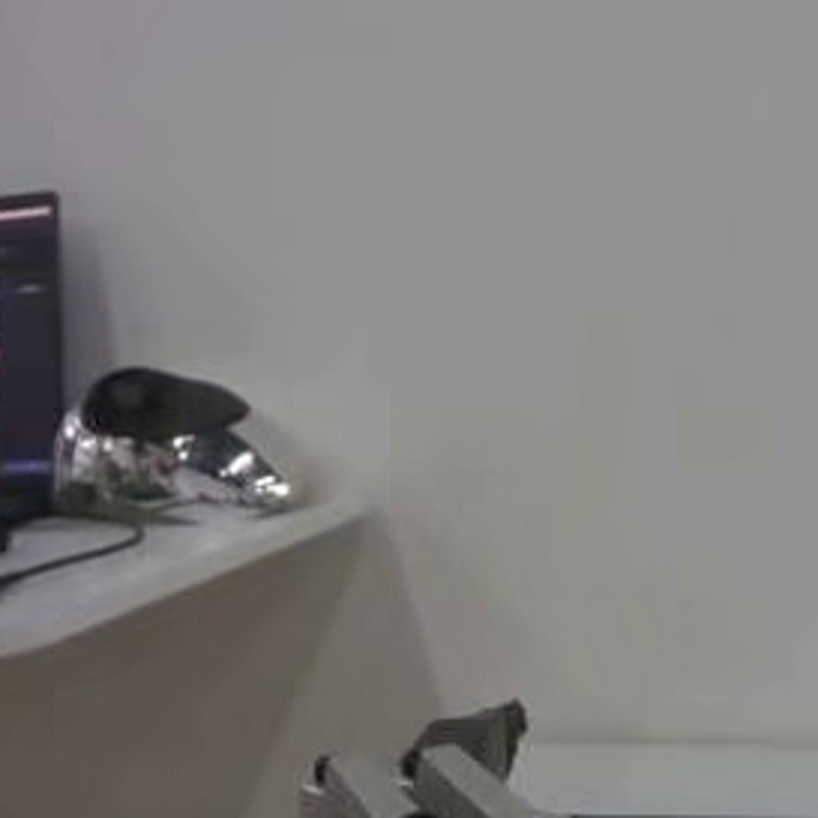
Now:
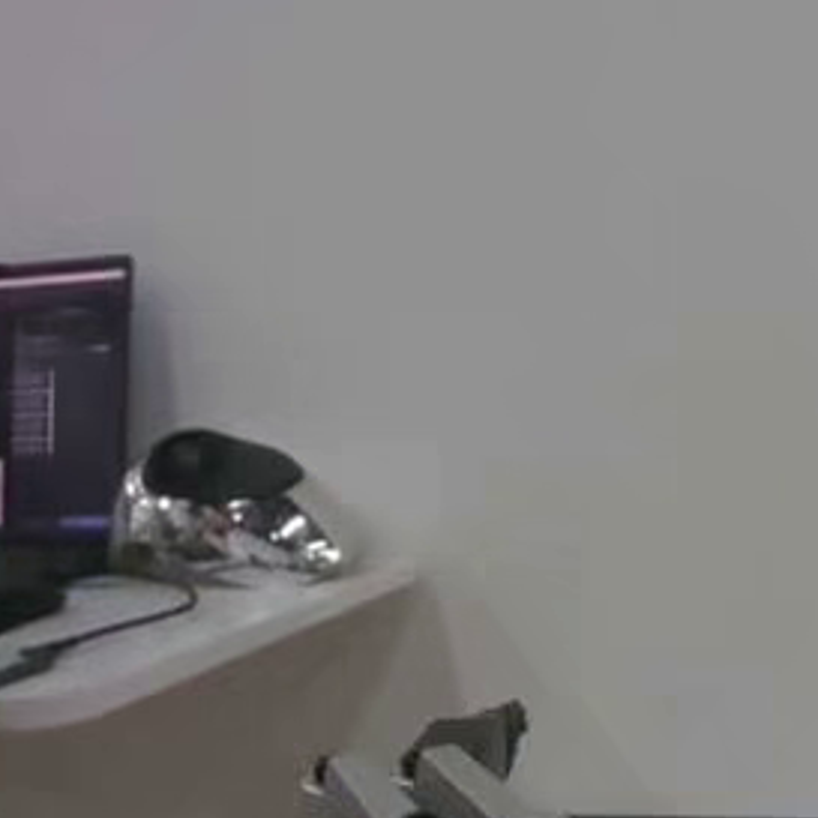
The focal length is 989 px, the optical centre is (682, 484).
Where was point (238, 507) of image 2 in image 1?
[183, 445]
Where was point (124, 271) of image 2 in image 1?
[49, 207]
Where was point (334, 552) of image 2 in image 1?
[282, 487]
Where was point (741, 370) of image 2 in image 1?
[685, 292]
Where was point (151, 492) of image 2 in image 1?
[92, 433]
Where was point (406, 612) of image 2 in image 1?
[359, 542]
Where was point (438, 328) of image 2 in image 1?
[379, 258]
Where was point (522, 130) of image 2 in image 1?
[457, 52]
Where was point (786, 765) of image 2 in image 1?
[740, 681]
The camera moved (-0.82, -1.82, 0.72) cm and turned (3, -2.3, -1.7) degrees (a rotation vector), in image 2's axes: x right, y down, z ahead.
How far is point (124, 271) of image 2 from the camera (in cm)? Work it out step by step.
Match in image 1: (49, 207)
Lens distortion: small
Corrected for the turn = (49, 207) rotated by (-3, 2.3, 1.7) degrees = (119, 251)
Parallax in y = 251 - 271 = -20 px
Pixels from centre = 251 - 484 = -233 px
Depth = (focal length · move down - pixels from centre · move ahead) / parallax = (989 · (-1.82) - (-233) · 0.72) / (-20) = (-1799.98 - (-167.76)) / (-20) = -1632.22 / (-20) = 81.6 cm
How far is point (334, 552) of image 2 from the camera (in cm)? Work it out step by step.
Match in image 1: (282, 487)
Lens distortion: small
Corrected for the turn = (282, 487) rotated by (-3, 2.3, 1.7) degrees = (326, 527)
Parallax in y = 527 - 552 = -25 px
Pixels from centre = 527 - 484 = 43 px
Depth = (focal length · move down - pixels from centre · move ahead) / parallax = (989 · (-1.82) - 43 · 0.72) / (-25) = (-1799.98 - 30.96) / (-25) = -1830.94 / (-25) = 73.2 cm
